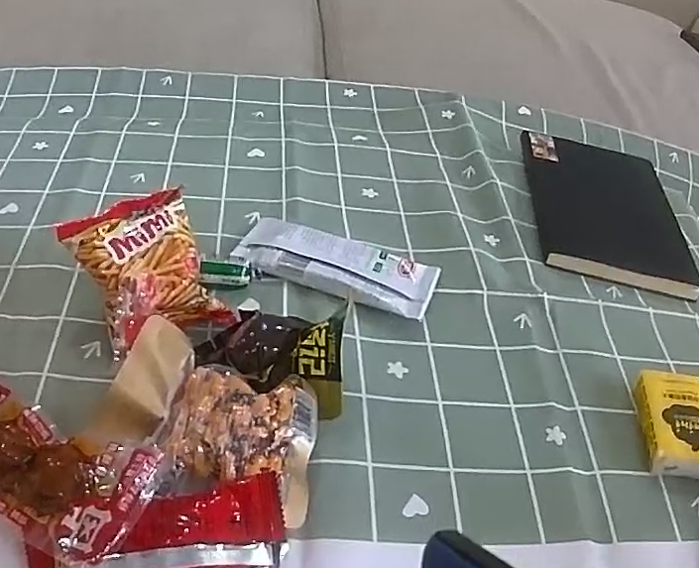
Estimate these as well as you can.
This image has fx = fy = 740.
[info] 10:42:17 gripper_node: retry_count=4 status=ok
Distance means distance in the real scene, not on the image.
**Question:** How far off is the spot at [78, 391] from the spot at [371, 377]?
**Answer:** 0.175 m.

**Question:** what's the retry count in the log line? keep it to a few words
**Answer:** 4 retries

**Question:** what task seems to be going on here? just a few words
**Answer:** picking up or sorting snacks

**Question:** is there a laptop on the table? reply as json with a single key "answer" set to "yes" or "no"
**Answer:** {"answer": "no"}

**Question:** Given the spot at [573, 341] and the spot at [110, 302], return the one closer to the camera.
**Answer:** The spot at [110, 302].

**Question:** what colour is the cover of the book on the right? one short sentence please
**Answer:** the book's cover is black.

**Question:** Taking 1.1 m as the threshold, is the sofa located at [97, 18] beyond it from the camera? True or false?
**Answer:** False.

